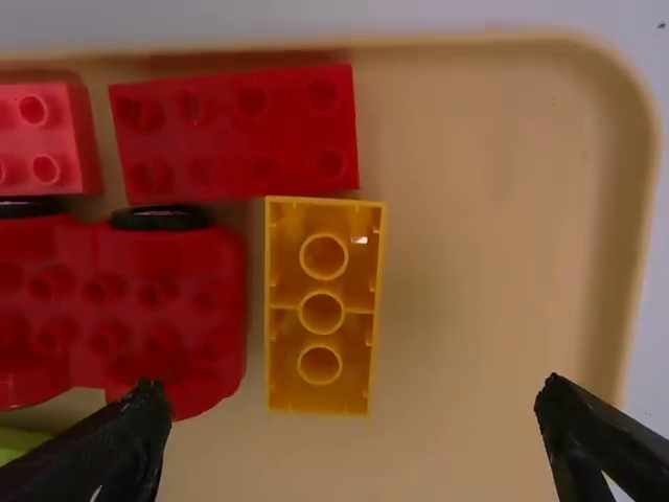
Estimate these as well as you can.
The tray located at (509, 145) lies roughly 8.8 cm from the fingertips.
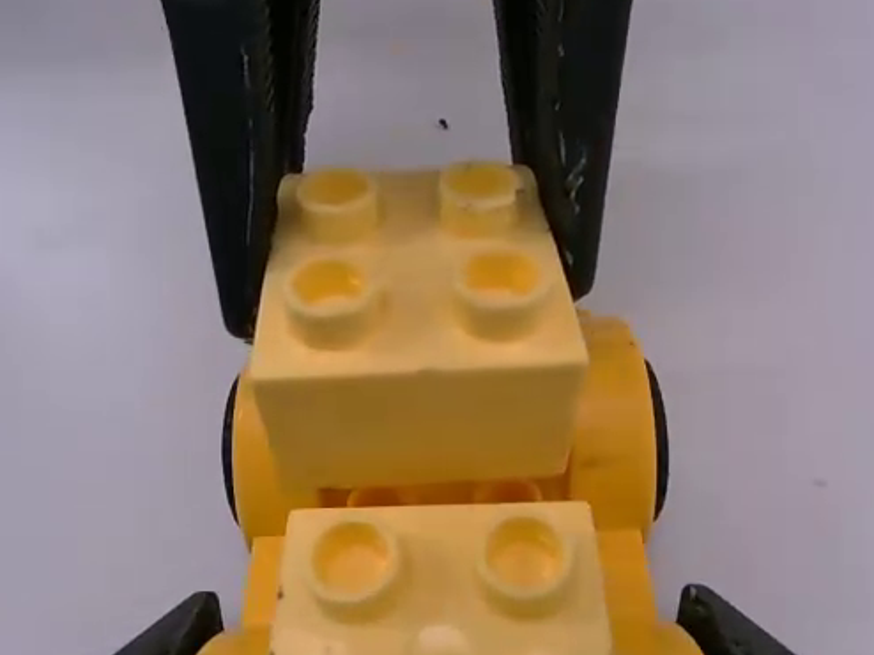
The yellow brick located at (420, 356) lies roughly 4.4 cm from the fingertips.
